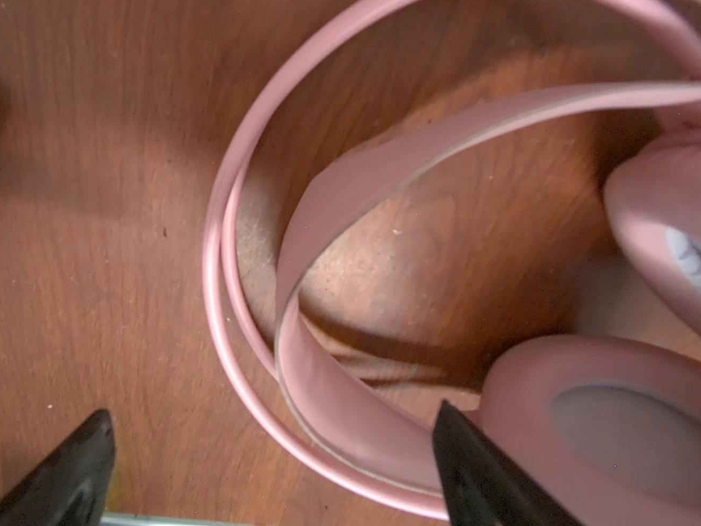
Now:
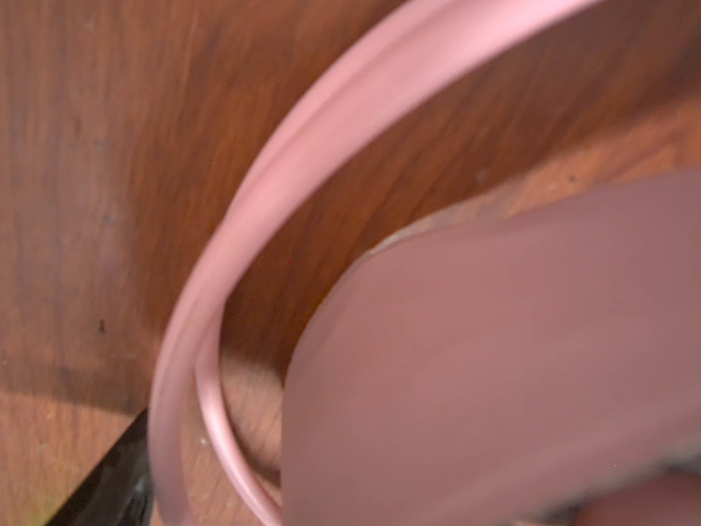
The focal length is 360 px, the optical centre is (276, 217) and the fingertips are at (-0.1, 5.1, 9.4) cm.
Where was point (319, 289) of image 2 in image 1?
[296, 196]
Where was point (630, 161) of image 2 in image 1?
[461, 108]
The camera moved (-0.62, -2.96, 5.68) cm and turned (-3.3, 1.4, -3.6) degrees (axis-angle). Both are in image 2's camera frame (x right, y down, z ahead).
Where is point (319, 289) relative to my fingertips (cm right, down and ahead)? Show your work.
Same point in image 1: (296, 196)
Lens distortion: small
Without the rotation = (296, 196) rotated by (3.3, -1.4, 3.6) degrees = (289, 176)
Shift in y = 176 - 289 = -113 px
Pixels from centre = 176 - 217 = -41 px
Depth = (focal length · move down - pixels from centre · move ahead) / shift = (360 · (-2.96) - (-41) · 5.68) / (-113) = (-1065.6 - (-232.88)) / (-113) = -832.72 / (-113) = 7.4 cm
Right of the camera = (x - centre x) · depth / focal length = (319 - 276) · 7.4 / 360 = 0.9 cm
Down from the camera = (y - centre y) · depth / focal length = (289 - 217) · 7.4 / 360 = 1.5 cm
Offset = (right, down, depth) - fingertips = (0.9, 1.5, 7.4) - (-0.1, 5.1, 9.4) = (1.0, -3.6, -2.0) cm
If I closed now, would that point be between the fingertips? no
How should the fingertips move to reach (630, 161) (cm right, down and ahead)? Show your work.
Same point in image 1: (461, 108)
Lens distortion: small
Without the rotation = (461, 108) rotated by (3.3, -1.4, 3.6) degrees = (460, 98)
Shift in x = 460 - 630 = -170 px
Pixels from centre = 460 - 276 = 184 px
Depth = (focal length · move right - pixels from centre · move ahead) / shift = (360 · (-0.62) - 184 · 5.68) / (-170) = (-223.2 - 1045.12) / (-170) = -1268.32 / (-170) = 7.5 cm
Right of the camera = (x - centre x) · depth / focal length = (630 - 276) · 7.5 / 360 = 7.4 cm
Down from the camera = (y - centre y) · depth / focal length = (161 - 217) · 7.5 / 360 = -1.2 cm
Offset = (right, down, depth) - fingertips = (7.4, -1.2, 7.5) - (-0.1, 5.1, 9.4) = (7.5, -6.3, -1.9) cm
If I closed now, would that point be between the fingertips? no
